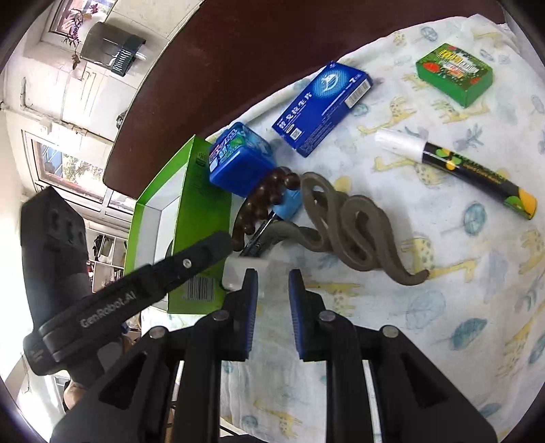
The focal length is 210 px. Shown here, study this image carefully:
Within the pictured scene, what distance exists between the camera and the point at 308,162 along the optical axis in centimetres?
19.2

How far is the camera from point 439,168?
0.111 meters

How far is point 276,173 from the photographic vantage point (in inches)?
7.25

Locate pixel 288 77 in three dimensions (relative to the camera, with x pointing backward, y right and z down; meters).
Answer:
(-0.208, 0.017, -0.175)

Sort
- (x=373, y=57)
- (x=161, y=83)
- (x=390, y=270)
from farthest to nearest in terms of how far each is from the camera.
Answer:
(x=161, y=83), (x=373, y=57), (x=390, y=270)

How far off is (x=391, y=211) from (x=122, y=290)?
16.3 centimetres

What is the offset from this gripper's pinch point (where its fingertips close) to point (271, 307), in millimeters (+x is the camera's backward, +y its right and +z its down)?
(-44, -3, 37)

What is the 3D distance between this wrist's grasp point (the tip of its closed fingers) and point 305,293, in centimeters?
3.6

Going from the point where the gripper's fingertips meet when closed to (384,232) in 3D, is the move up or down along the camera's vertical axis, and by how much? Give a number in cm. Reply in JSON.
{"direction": "up", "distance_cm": 3.2}

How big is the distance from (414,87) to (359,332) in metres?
0.204

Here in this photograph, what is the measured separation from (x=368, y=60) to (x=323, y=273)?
0.745 ft

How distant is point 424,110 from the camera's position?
0.402ft

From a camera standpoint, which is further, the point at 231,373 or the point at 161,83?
the point at 161,83

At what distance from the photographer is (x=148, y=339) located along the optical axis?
0.193ft

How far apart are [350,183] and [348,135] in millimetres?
49

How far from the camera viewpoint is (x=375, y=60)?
0.157 metres

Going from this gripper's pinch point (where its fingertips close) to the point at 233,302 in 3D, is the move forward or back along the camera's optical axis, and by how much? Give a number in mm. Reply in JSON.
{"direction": "back", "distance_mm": 38}

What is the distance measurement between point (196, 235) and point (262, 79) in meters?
0.199

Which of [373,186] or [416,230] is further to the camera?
[373,186]

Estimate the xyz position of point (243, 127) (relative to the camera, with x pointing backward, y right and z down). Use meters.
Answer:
(-0.200, -0.032, -0.099)

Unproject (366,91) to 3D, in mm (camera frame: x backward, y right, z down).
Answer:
(-158, 88, -127)

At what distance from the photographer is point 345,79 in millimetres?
156

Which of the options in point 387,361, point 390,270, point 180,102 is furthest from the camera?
point 180,102

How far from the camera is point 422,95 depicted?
125mm

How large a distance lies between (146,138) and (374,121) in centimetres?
34.1

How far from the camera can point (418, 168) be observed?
0.122m

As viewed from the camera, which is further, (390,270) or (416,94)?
(416,94)
